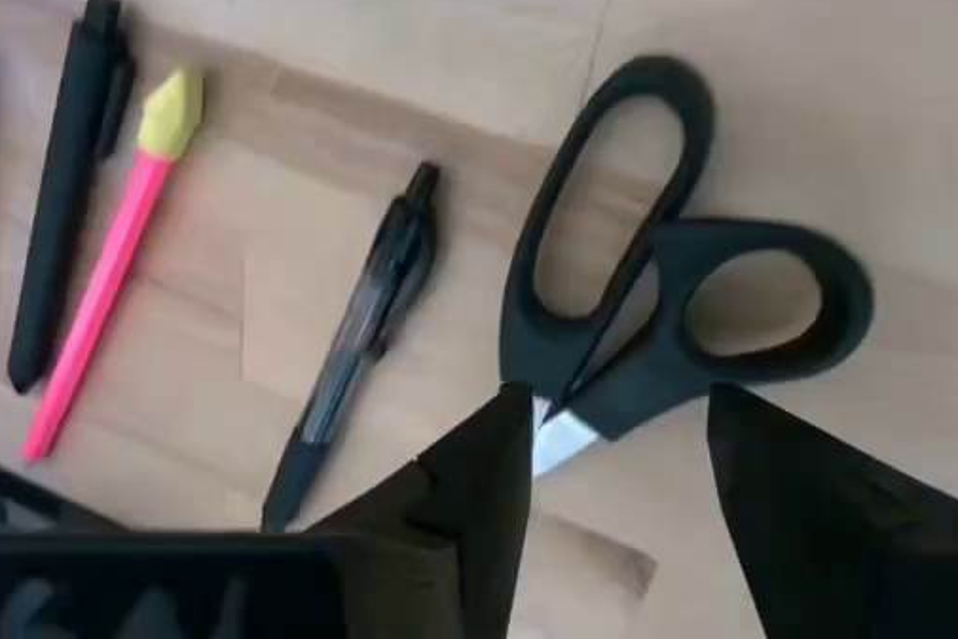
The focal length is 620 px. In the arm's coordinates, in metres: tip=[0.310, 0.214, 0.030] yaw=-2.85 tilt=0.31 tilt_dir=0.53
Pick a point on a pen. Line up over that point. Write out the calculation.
Pen: pixel (353, 351)
Spot straight below the gripper: (648, 338)
Error right in the picture ≈ -0.075 m
Error up in the picture ≈ -0.015 m
Picture right, in the arm's axes = (cos(yaw), sin(yaw)) = (cos(-2.85), sin(-2.85)) = (-0.958, -0.287)
Picture up, in the arm's axes = (-sin(yaw), cos(yaw)) = (0.287, -0.958)
Move = error right * picture right + error up * picture up = -0.075 * (-0.958, -0.287) + (-0.015) * (0.287, -0.958) = (0.068, 0.036) m
Target = tip + move = (0.310, 0.214) + (0.068, 0.036) = (0.378, 0.250) m
Distance to move = sqrt(0.068^2 + 0.036^2) = 0.077 m
Already lined up (within 0.02 m)? 0.077 >= 0.02, so no
